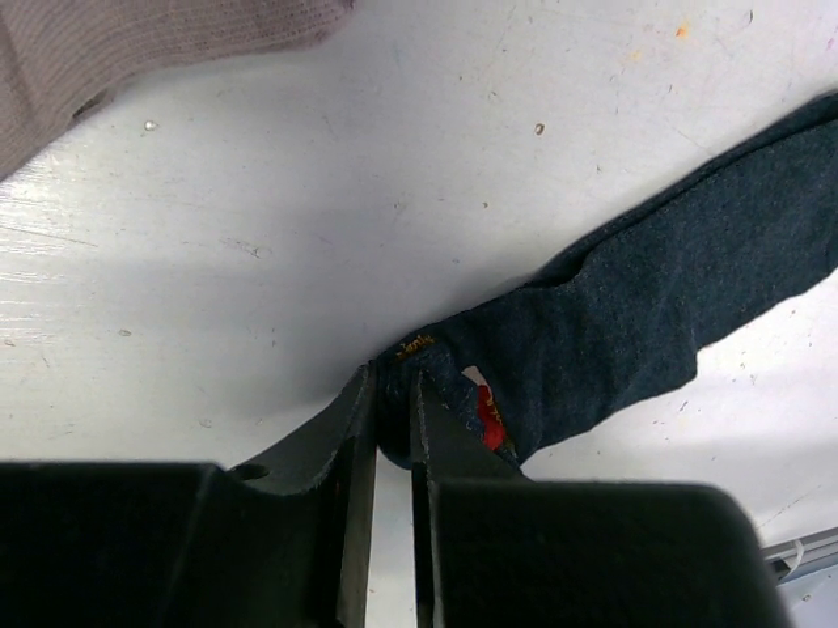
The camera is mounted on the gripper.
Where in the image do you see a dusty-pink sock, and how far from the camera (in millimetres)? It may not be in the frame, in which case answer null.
(131, 52), 77 millimeters
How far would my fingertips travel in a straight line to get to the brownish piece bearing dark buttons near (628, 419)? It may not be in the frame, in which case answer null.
null
